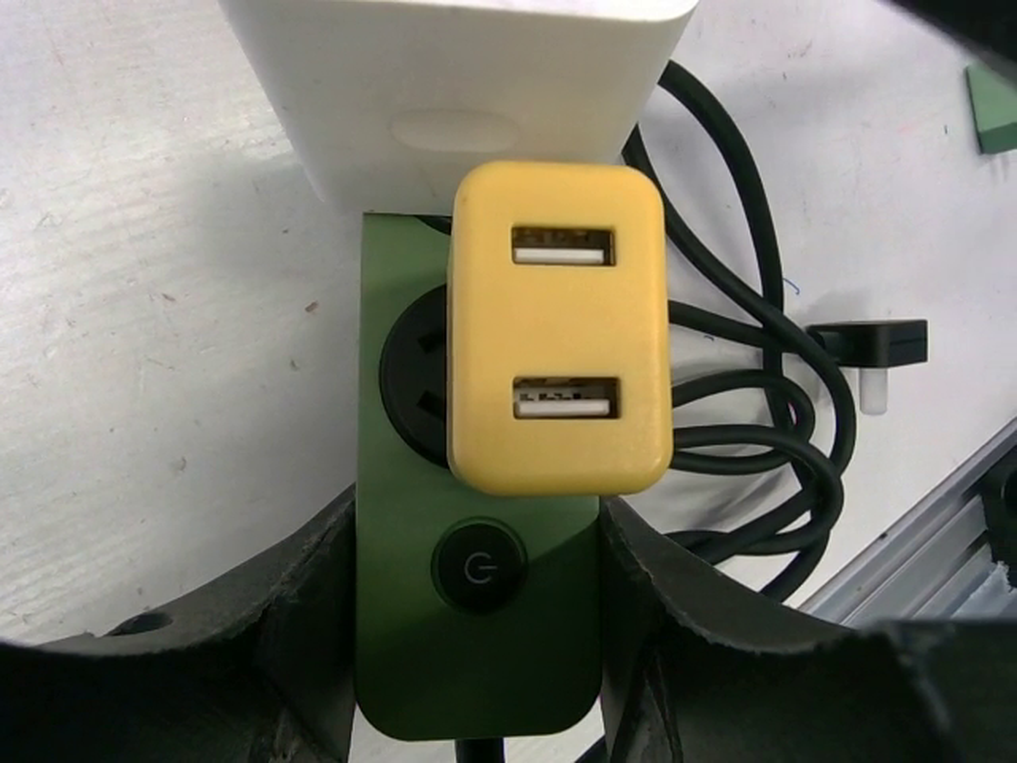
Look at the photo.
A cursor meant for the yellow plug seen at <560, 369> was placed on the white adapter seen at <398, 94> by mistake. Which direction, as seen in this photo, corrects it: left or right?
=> right
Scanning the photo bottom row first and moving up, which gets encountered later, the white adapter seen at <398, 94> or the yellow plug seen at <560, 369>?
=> the white adapter
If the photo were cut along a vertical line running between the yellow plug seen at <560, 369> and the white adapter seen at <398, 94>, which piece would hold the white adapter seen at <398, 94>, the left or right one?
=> left
